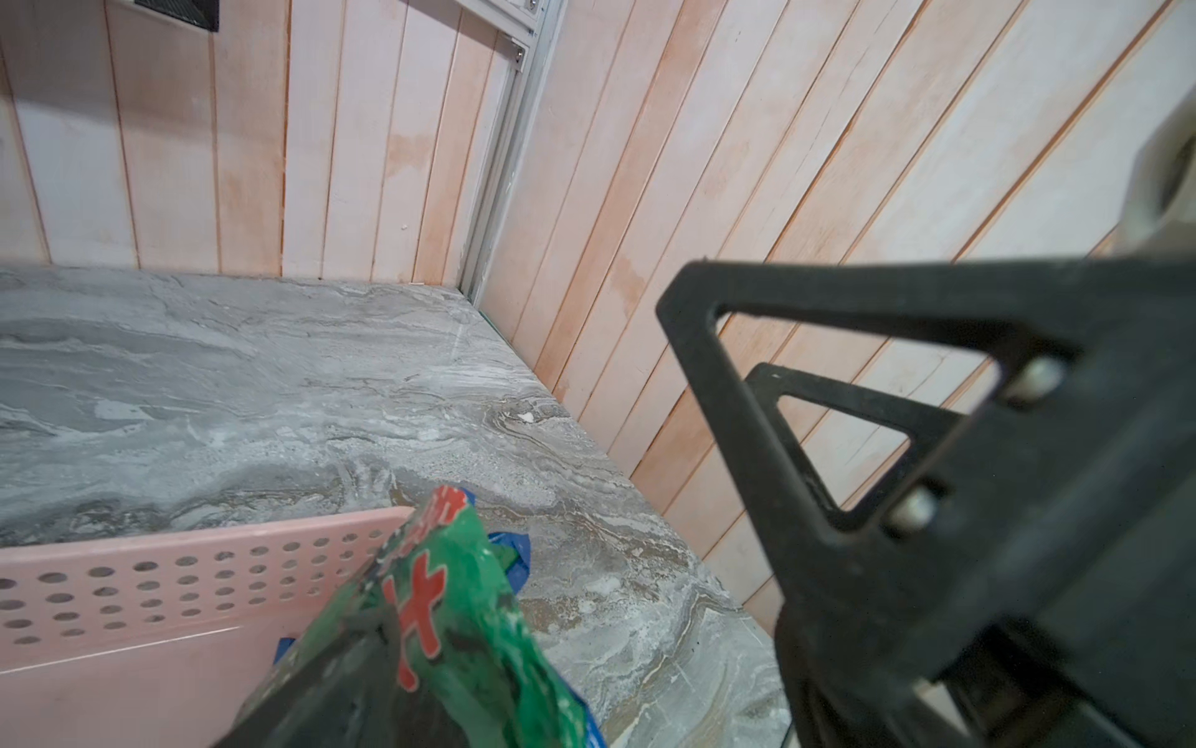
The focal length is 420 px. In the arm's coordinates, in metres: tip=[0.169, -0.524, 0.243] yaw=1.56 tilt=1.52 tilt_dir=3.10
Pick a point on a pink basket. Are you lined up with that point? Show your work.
Pink basket: at (147, 624)
Where the gripper would land if lowered vertically: below the image
Gap right in the image ~ -0.164 m
Gap up in the image ~ 0.072 m
Image right, in the arm's axes = (cos(yaw), sin(yaw)) = (cos(1.56), sin(1.56)) = (0.011, 1.000)
Image up, in the arm's axes = (-sin(yaw), cos(yaw)) = (-1.000, 0.011)
Move = gap right * image right + gap up * image up = -0.164 * (0.011, 1.000) + 0.072 * (-1.000, 0.011) = (-0.074, -0.163) m
Goal = tip + move = (0.169, -0.524) + (-0.074, -0.163) = (0.095, -0.687) m
Length of the move = sqrt((-0.074)**2 + (-0.163)**2) = 0.179 m
Lined up (within 0.02 m)? 0.179 >= 0.02, so no
